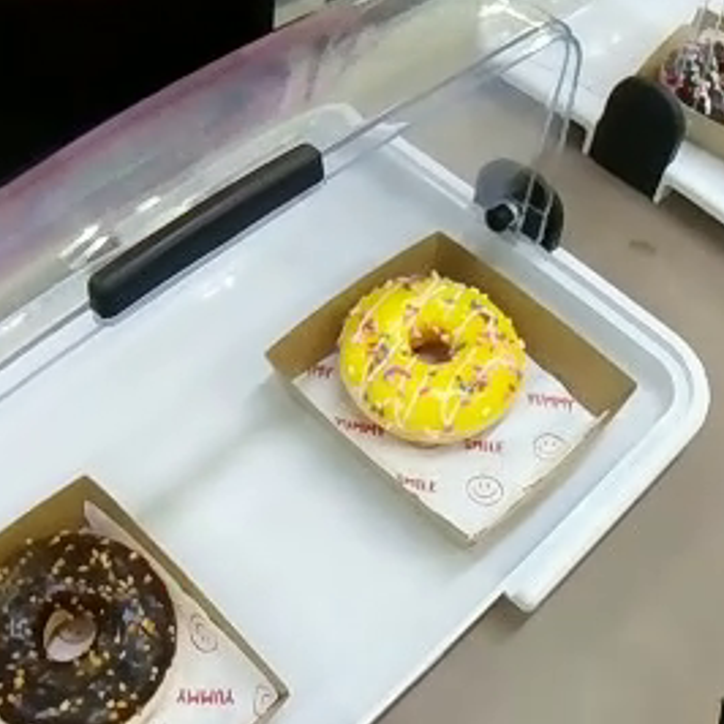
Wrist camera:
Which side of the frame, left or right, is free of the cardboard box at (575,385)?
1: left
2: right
1
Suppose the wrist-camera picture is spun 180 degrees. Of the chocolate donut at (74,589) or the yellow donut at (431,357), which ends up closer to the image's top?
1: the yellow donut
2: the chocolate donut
2
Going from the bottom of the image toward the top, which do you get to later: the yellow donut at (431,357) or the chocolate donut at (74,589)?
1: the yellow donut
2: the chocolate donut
1
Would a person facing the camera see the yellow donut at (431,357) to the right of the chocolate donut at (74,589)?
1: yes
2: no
2
